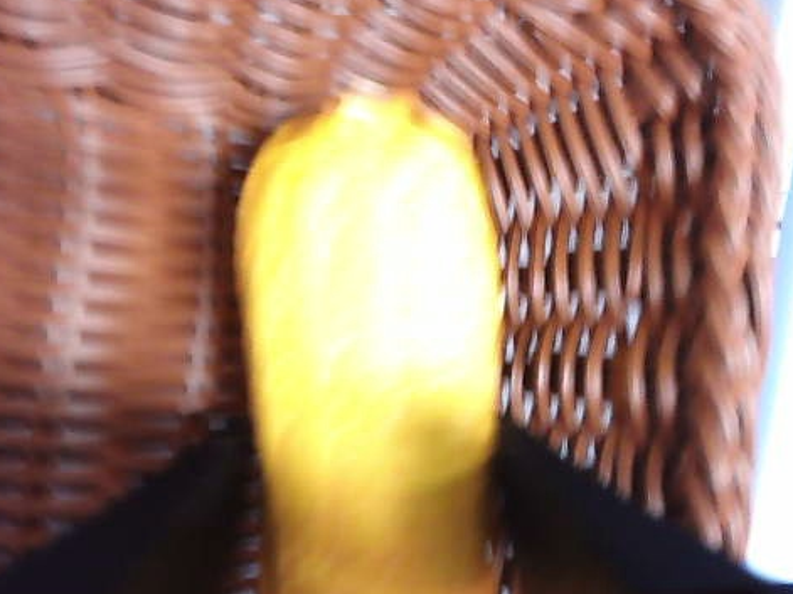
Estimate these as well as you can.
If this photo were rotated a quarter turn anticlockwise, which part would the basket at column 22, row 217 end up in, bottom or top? Bottom.
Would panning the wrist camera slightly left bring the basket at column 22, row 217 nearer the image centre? Yes.
